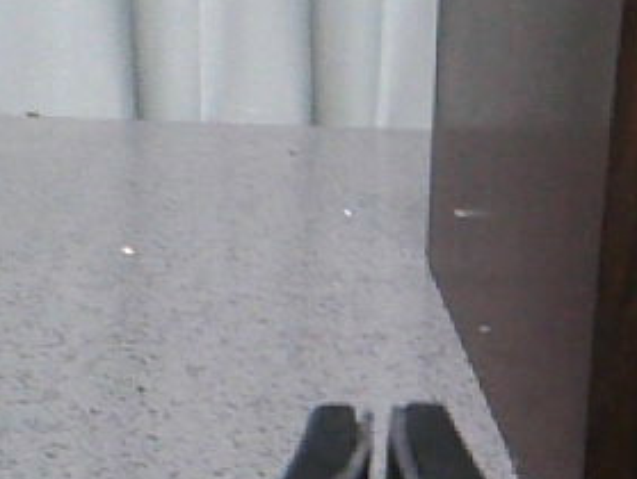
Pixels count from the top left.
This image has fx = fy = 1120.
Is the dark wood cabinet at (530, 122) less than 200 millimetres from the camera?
No.

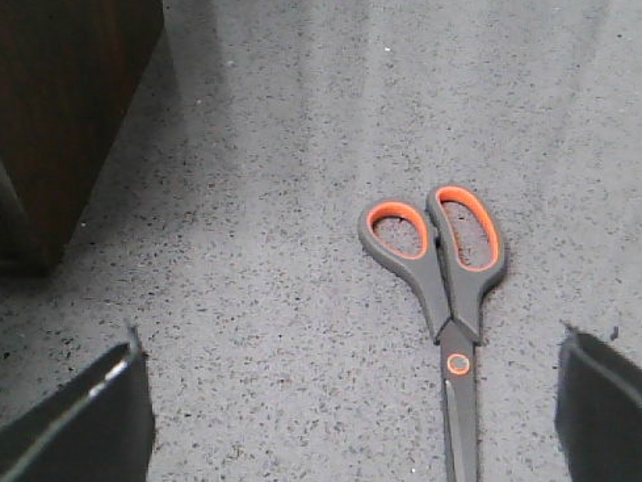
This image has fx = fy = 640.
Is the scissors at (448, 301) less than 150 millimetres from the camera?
No.

